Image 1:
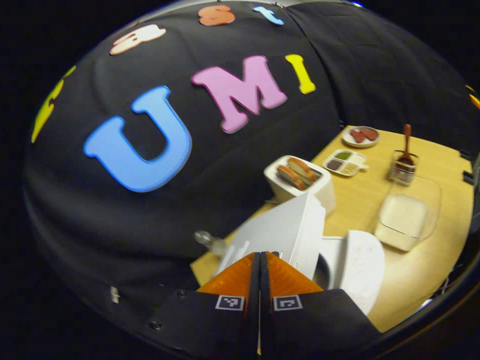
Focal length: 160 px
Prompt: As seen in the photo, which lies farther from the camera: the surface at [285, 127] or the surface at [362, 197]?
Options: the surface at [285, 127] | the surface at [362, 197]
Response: the surface at [285, 127]

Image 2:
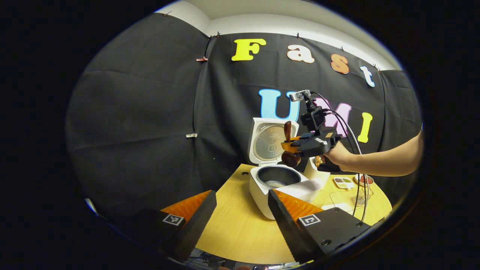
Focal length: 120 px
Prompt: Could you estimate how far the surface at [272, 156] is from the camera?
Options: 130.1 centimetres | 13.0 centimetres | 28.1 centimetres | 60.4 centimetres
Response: 60.4 centimetres

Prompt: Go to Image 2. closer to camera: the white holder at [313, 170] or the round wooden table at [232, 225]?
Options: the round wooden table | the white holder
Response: the round wooden table

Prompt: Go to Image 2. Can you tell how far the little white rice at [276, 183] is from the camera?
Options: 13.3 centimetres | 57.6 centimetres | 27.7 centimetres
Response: 57.6 centimetres

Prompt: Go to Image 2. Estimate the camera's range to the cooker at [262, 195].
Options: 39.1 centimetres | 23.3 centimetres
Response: 39.1 centimetres

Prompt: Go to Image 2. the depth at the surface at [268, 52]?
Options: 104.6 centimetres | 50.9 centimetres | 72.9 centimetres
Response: 72.9 centimetres

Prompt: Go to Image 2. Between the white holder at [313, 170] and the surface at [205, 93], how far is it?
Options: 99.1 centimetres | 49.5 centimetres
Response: 99.1 centimetres

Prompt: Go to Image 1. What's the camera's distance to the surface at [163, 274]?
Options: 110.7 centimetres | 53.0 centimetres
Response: 53.0 centimetres

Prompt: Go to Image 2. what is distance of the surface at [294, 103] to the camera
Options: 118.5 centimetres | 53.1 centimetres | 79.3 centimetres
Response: 79.3 centimetres

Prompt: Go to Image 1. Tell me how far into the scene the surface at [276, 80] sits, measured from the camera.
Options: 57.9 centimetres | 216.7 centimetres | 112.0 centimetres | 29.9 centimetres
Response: 57.9 centimetres

